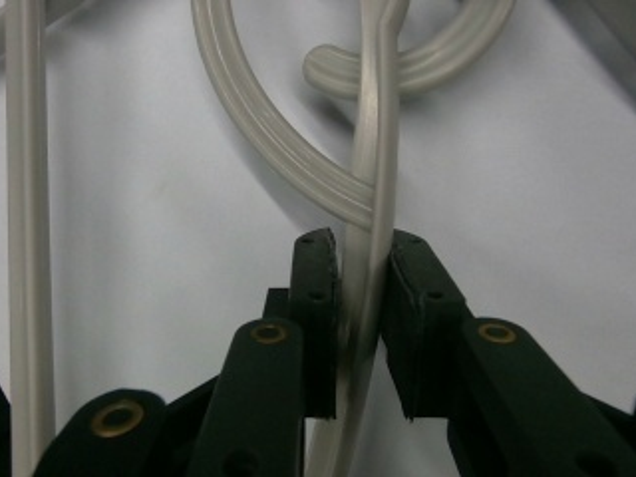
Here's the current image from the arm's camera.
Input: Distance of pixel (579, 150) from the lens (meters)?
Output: Looks like 0.109 m.
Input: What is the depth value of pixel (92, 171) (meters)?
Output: It's about 0.129 m away.
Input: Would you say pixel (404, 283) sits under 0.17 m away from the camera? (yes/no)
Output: Yes
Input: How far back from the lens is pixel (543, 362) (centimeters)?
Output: The camera is 6.0 cm from pixel (543, 362).
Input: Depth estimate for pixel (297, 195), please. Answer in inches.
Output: Approximately 4.7 in.
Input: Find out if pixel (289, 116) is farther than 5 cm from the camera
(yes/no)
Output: Yes
